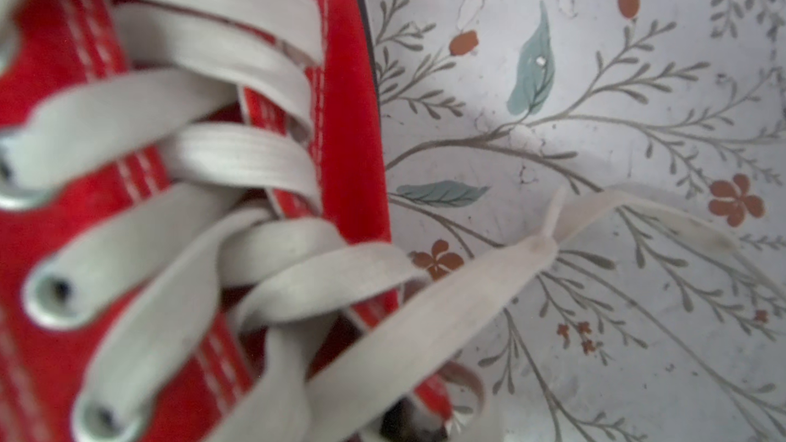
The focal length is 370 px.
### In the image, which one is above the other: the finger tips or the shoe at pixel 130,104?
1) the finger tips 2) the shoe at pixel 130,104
2

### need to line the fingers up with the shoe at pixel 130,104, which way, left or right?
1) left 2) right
1

